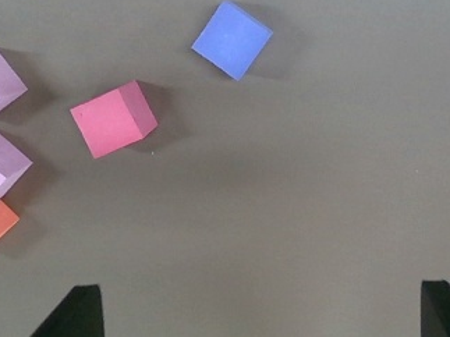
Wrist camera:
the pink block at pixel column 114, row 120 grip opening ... 8 centimeters
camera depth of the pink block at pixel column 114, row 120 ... 57 centimeters
